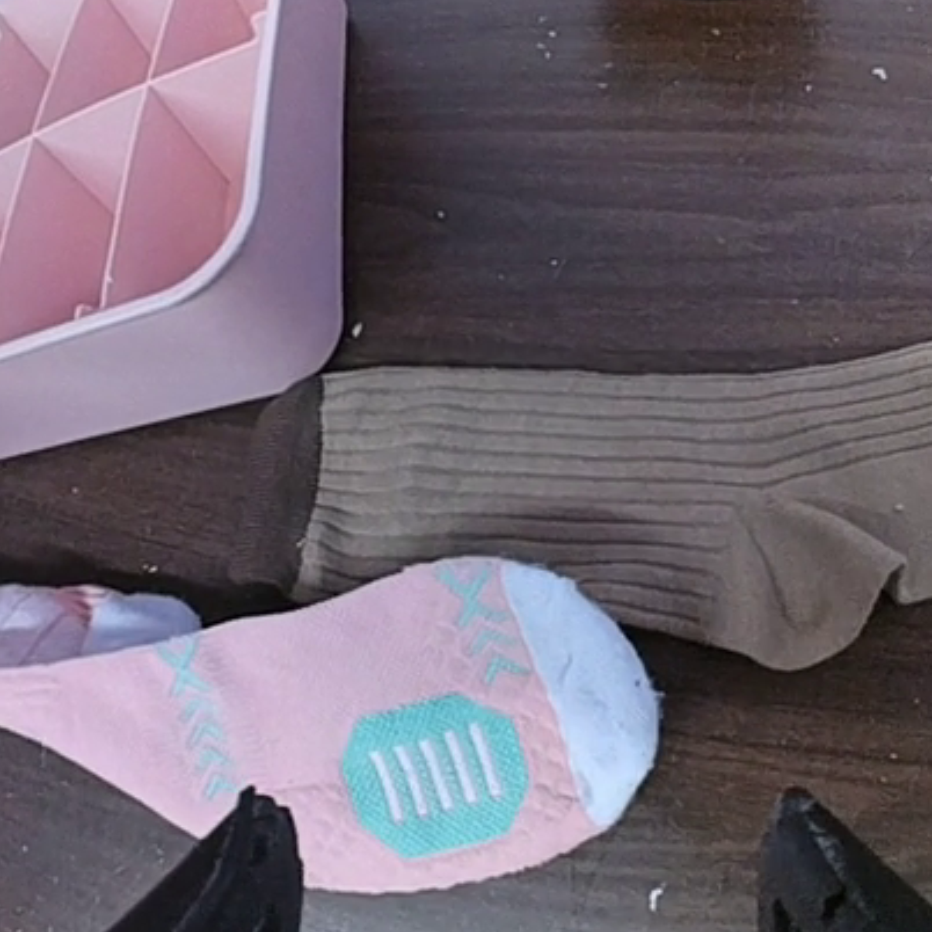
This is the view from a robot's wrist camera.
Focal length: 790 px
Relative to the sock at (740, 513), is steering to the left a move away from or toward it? away from
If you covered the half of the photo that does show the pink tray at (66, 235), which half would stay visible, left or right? right
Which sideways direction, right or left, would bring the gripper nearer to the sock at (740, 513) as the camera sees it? right
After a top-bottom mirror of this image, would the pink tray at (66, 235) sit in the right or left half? left
